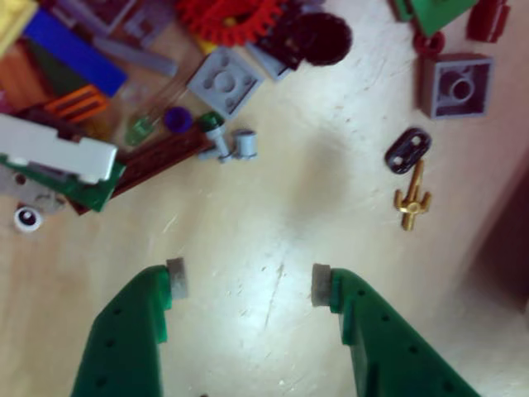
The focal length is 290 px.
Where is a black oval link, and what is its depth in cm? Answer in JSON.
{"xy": [407, 150], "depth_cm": 15.5}
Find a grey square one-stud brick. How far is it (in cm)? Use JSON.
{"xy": [456, 83], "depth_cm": 13.7}
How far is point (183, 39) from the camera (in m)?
0.13
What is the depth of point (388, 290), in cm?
18.6
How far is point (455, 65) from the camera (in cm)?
13.3
